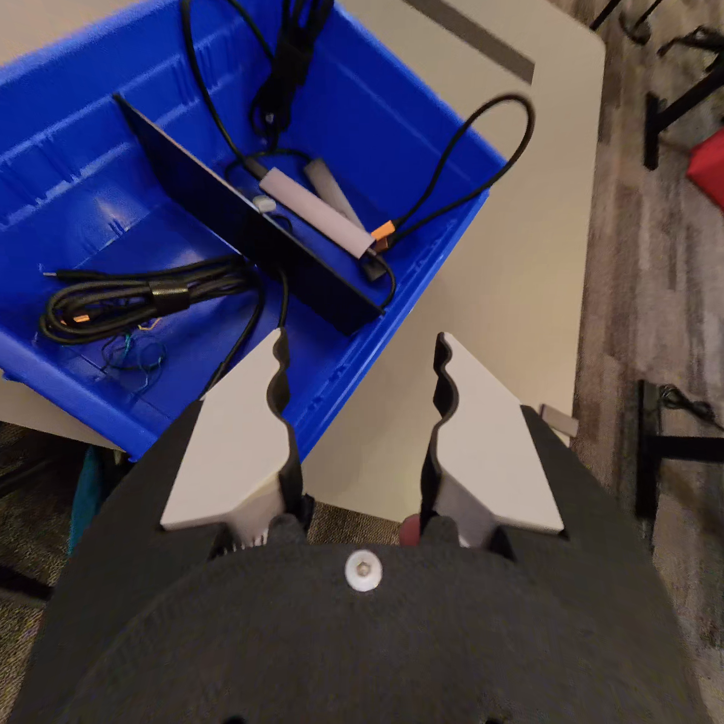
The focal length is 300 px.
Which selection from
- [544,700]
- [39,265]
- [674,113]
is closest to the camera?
[544,700]

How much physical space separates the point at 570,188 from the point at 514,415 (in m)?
0.446

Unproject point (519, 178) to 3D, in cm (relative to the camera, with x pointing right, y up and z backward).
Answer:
(19.1, 22.1, -36.7)

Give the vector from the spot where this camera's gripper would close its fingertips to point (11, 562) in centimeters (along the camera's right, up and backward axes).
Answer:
(-77.3, -45.8, -51.7)

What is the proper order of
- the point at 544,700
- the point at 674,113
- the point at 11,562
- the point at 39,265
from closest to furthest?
the point at 544,700 < the point at 39,265 < the point at 11,562 < the point at 674,113

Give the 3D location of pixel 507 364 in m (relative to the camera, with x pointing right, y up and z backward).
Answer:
(0.147, -0.002, -0.307)

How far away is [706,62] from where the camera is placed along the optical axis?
6.951ft

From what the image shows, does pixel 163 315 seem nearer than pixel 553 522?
No

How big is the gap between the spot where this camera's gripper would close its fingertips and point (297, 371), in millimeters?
111

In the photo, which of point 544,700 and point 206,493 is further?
point 206,493

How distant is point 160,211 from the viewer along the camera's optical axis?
240 millimetres

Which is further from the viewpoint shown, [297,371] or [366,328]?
[297,371]

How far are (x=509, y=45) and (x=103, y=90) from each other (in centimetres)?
50.9

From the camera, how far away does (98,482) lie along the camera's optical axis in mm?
529

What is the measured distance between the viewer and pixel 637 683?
4.0 cm

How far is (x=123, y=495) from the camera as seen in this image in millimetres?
64

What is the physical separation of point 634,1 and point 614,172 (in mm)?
1548

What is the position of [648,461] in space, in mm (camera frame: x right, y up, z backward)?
(1163, -404, -1232)

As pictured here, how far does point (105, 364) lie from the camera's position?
0.209 meters

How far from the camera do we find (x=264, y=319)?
248 mm

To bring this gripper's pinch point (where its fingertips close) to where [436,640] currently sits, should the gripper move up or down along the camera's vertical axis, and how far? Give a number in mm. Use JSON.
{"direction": "down", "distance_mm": 54}

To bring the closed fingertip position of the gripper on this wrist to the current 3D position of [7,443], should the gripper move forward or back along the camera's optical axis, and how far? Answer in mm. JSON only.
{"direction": "forward", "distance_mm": 558}

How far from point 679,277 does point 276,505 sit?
7.492ft

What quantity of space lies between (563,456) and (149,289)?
0.728ft

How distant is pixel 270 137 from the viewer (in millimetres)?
270

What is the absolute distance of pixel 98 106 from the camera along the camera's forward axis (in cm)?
16.9

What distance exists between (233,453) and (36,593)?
944 mm
